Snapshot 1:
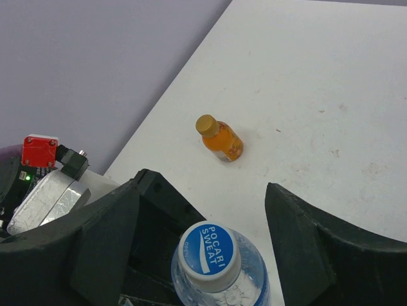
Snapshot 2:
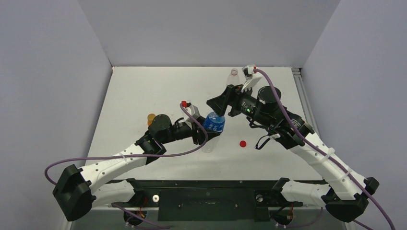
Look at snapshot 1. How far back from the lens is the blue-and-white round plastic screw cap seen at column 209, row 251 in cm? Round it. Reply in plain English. The depth is 15cm.
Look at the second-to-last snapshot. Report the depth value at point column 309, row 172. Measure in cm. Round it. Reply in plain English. The camera is 51cm from point column 309, row 172.
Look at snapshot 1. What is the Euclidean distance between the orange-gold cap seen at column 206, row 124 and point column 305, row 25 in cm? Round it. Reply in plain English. I get 38cm.
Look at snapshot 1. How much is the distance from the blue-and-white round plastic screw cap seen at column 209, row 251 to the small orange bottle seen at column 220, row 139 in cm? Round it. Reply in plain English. They're about 41cm apart.
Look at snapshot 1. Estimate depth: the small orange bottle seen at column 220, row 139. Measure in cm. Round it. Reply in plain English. 55cm, roughly.
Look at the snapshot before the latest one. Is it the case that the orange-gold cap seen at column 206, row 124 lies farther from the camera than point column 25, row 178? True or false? true
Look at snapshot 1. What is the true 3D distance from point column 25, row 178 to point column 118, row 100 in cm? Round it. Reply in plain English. Just about 59cm.
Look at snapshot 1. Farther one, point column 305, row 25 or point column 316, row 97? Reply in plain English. Point column 305, row 25.
